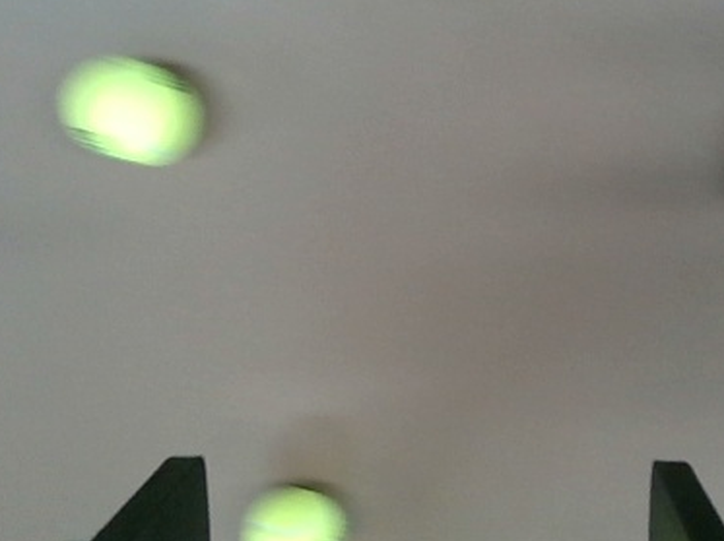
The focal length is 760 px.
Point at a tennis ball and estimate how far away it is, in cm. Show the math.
Location: (131, 109)
Edges: (115, 158), (147, 62)
Span in the image = √((147 − 115)² + (158 − 62)²) = 101 px
True span ≈ 6.5 cm
Distance = focal length × true span ÷ span in the image = 760 × 6.5 ÷ 101 = 48.9 cm
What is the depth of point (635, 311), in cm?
60.1
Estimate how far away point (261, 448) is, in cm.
61.9
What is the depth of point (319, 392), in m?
0.606
